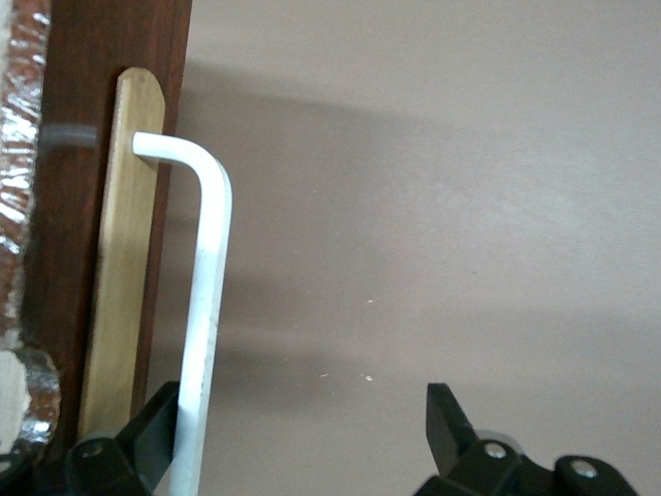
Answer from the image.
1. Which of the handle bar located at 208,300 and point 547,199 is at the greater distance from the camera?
point 547,199
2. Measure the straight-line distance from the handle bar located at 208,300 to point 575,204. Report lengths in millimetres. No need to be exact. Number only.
264
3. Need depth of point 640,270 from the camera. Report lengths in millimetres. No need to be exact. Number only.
280
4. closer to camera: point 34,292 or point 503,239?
point 34,292
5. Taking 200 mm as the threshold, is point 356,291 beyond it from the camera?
yes
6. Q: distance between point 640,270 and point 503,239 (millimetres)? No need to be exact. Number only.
100
